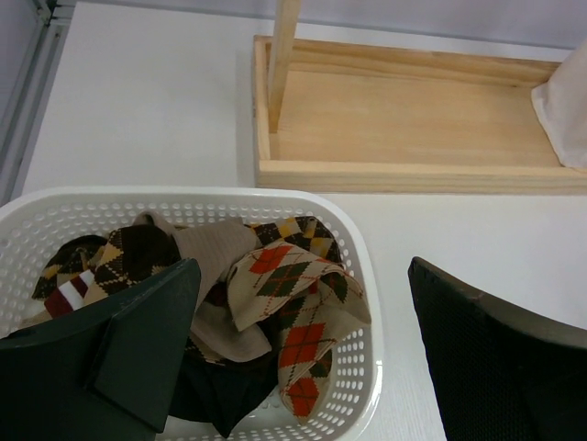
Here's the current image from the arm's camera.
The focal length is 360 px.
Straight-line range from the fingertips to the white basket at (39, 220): 30.8 cm.
